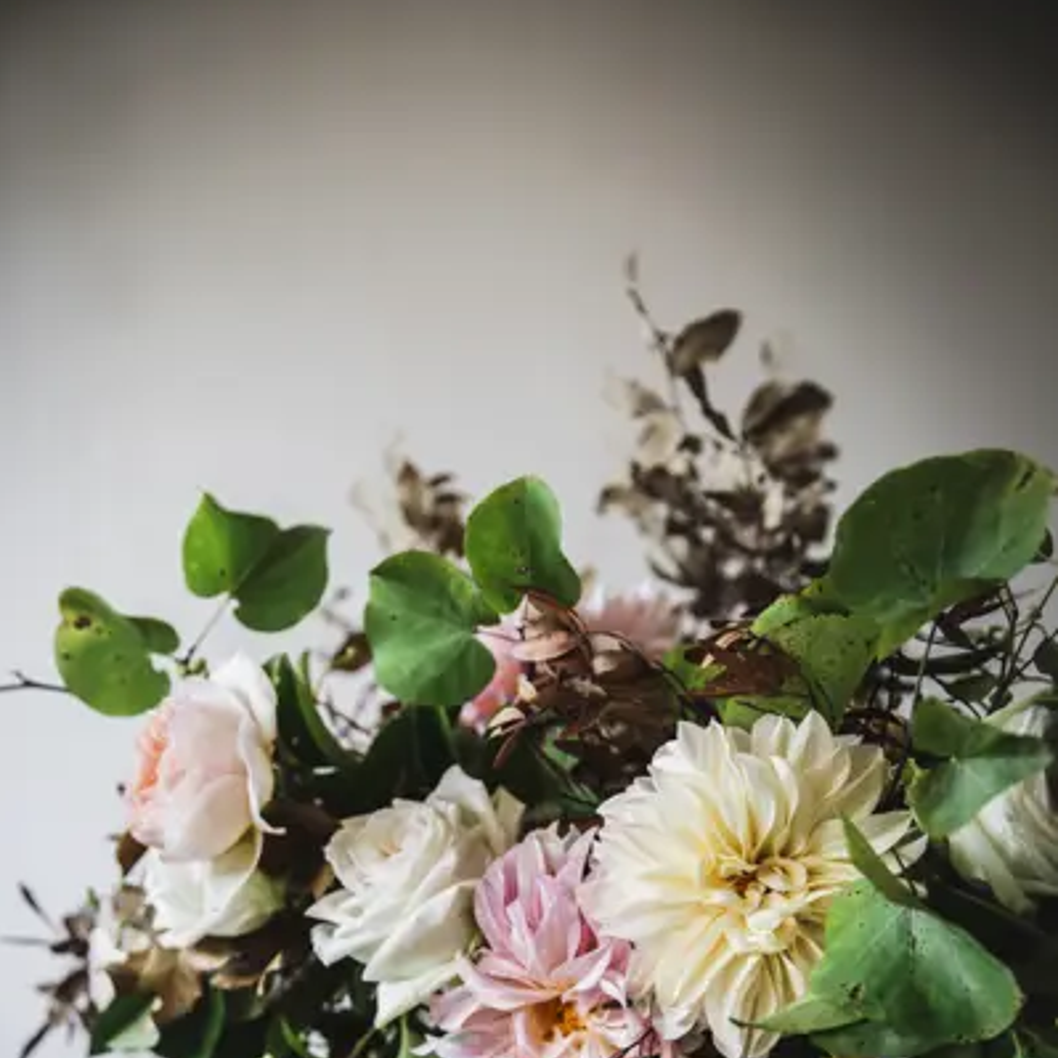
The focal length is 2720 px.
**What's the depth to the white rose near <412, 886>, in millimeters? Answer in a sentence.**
The white rose near <412, 886> is at a depth of 928 mm.

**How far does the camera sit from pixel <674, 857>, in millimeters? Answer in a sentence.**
Relative to the camera, pixel <674, 857> sits at a depth of 858 mm.

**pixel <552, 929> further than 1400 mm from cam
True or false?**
False

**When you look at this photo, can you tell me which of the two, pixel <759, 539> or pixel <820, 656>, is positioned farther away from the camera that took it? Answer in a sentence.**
When pixel <759, 539> and pixel <820, 656> are compared by camera distance, the farther is pixel <759, 539>.

